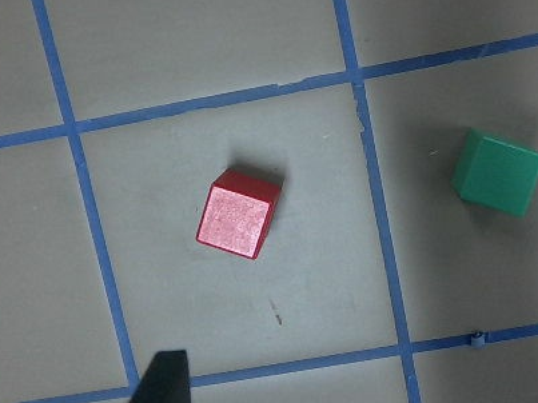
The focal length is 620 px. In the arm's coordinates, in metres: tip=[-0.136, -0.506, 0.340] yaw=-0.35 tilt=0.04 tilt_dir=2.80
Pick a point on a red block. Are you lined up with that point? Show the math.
Red block: pixel (239, 203)
Where the gripper would land: (361, 160)
Error right in the picture ≈ -0.091 m
Error up in the picture ≈ -0.024 m
Picture right, in the arm's axes = (cos(yaw), sin(yaw)) = (cos(-0.35), sin(-0.35)) = (0.939, -0.343)
Picture up, in the arm's axes = (-sin(yaw), cos(yaw)) = (0.343, 0.939)
Move = error right × picture right + error up × picture up = -0.091 × (0.939, -0.343) + (-0.024) × (0.343, 0.939) = (-0.094, 0.009) m
Goal = tip + move = (-0.136, -0.506) + (-0.094, 0.009) = (-0.230, -0.497) m
Length of the move = √((-0.094)² + 0.009²) = 0.094 m
Lined up (within 0.02 m)? 0.094 ≥ 0.02, so no
